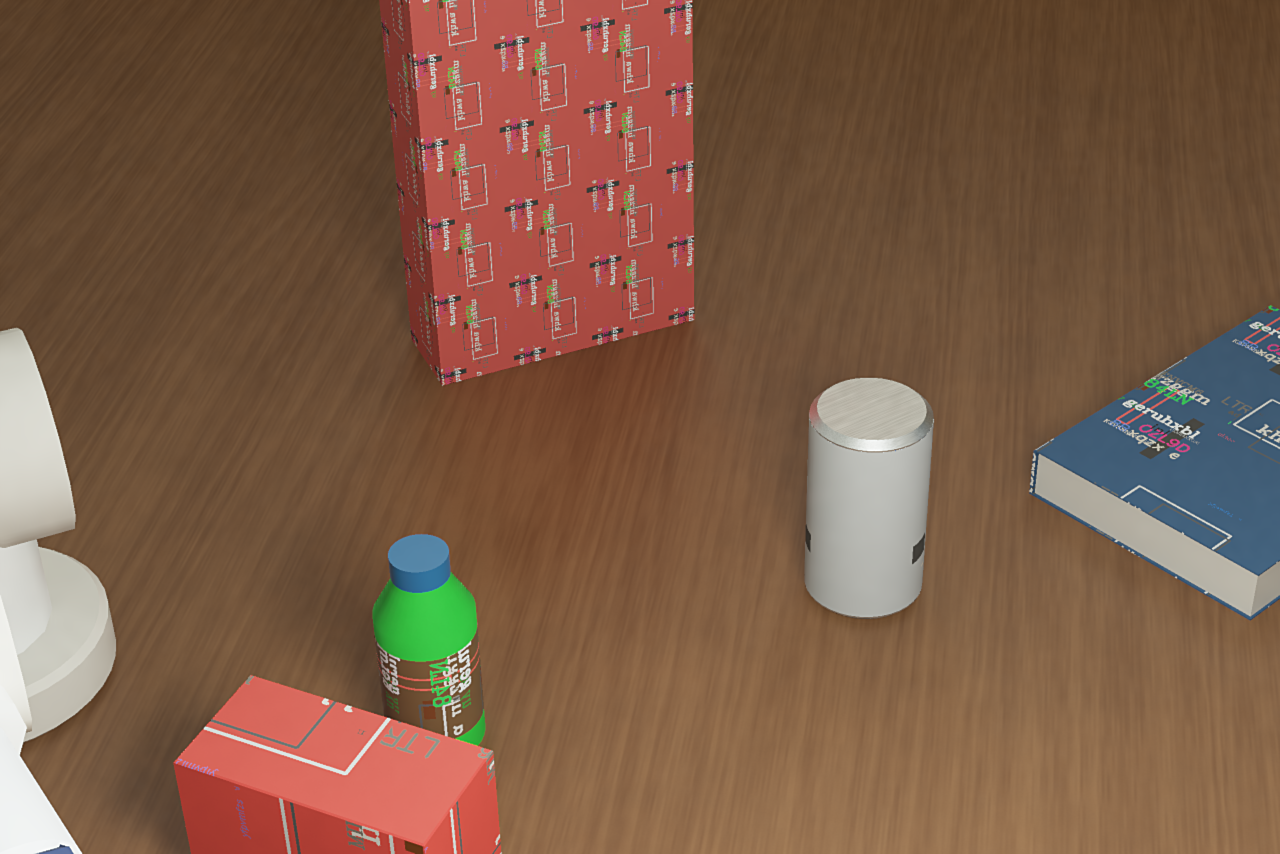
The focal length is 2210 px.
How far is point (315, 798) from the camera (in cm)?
100.6
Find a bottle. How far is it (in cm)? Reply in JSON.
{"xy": [429, 643], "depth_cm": 108.8}
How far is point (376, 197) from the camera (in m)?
1.617
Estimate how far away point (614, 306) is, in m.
1.439
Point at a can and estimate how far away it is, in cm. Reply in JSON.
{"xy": [867, 497], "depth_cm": 116.8}
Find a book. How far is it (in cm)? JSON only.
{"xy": [1186, 468], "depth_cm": 127.5}
